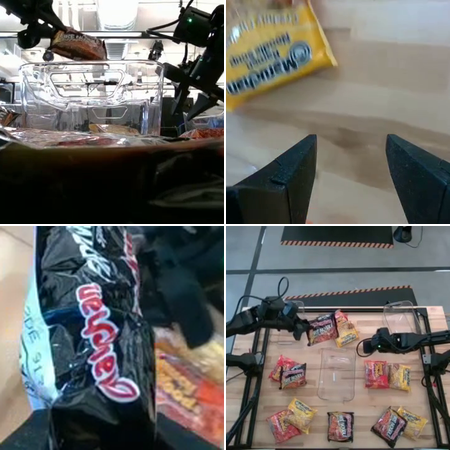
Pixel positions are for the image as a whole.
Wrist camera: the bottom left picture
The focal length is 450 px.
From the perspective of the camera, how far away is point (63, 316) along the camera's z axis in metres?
0.105

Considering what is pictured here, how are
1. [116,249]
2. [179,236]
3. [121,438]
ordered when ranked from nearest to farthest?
1. [121,438]
2. [116,249]
3. [179,236]

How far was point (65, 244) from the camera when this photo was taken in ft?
0.378

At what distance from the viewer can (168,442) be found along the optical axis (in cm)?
8.7

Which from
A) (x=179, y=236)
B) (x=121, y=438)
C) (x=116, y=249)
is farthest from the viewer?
(x=179, y=236)

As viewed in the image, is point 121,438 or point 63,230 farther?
point 63,230

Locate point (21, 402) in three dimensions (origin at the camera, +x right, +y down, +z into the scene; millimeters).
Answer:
(-90, 63, 428)

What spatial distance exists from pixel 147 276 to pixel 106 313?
0.293 meters

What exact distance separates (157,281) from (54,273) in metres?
0.273

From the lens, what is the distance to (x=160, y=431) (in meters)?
0.093

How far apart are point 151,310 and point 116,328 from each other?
0.305 meters

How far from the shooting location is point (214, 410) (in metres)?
0.517

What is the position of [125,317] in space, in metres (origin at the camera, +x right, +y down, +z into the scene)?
(0.003, -0.005, 0.105)

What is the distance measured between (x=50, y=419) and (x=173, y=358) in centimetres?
44.2

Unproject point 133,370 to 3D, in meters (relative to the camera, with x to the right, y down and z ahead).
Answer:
(0.004, 0.007, 0.098)

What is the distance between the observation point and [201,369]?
553 millimetres

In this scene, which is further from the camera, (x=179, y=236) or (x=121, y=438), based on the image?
(x=179, y=236)

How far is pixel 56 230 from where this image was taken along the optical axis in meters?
0.118

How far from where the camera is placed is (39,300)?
0.363ft

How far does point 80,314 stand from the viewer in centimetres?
10.4

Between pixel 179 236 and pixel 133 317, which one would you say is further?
pixel 179 236

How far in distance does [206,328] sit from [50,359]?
0.866ft
